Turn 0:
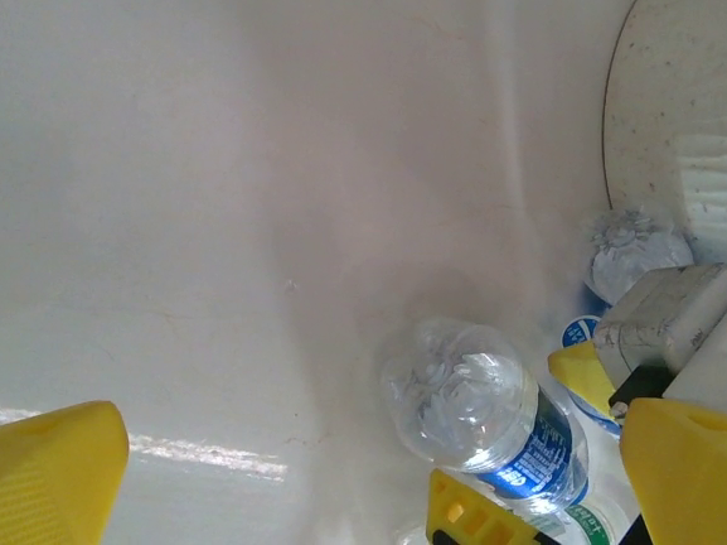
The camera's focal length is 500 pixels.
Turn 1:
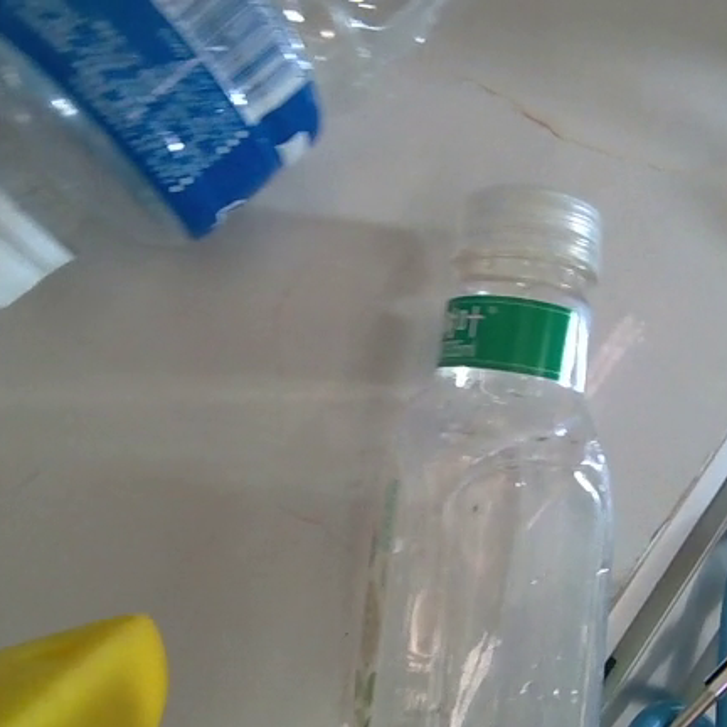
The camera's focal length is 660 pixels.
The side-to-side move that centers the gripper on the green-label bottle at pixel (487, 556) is 0.4 in to the right.
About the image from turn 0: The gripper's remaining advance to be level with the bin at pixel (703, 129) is 7.6 in.
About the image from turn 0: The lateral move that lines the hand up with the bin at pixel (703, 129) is 7.0 in to the right.
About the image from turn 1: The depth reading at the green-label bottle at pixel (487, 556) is 5.9 in.
